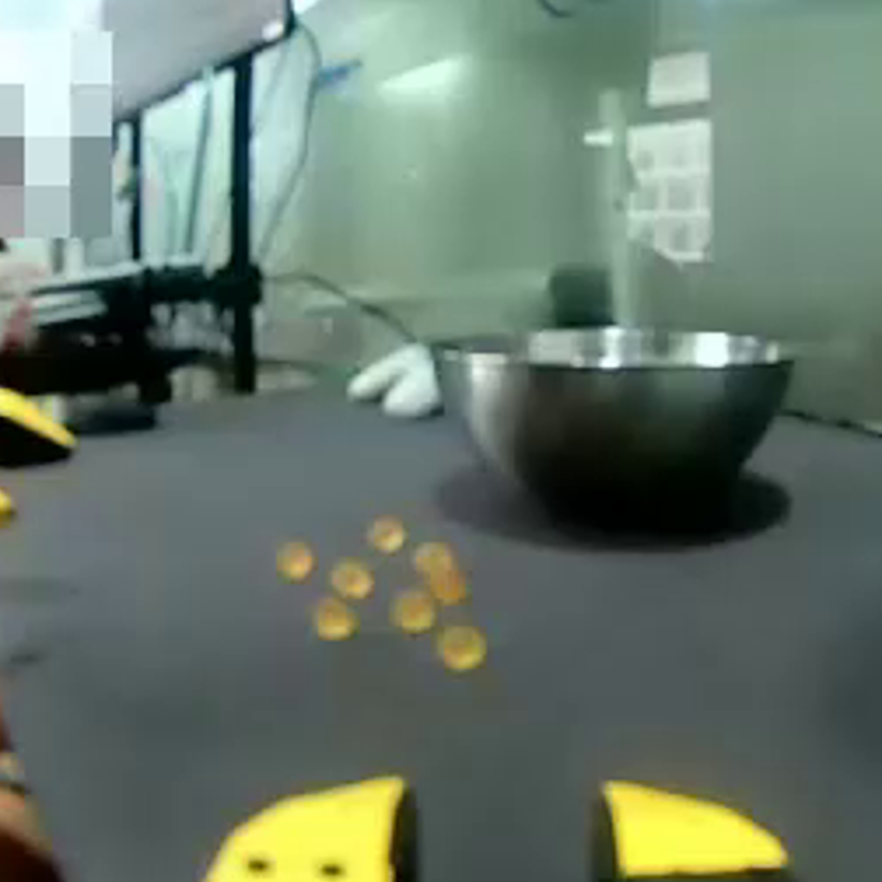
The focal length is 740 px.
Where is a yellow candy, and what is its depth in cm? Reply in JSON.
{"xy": [460, 645], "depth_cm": 24.5}
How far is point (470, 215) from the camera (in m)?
1.05
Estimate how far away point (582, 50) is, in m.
0.85
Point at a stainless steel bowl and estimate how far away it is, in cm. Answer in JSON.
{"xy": [617, 425], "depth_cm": 32.0}
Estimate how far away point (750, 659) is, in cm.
23.9
